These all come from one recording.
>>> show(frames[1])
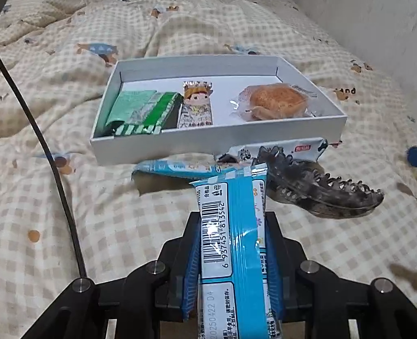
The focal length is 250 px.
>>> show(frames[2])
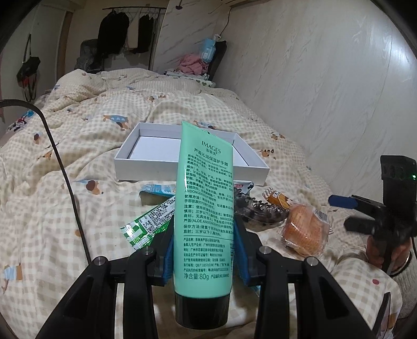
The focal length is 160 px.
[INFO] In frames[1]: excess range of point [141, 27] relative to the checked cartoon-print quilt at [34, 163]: 217 millimeters.
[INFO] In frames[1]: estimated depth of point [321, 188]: 167 millimeters.
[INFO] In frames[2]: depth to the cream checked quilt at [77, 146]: 237 millimeters.
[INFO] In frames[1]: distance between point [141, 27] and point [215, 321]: 487 millimeters.
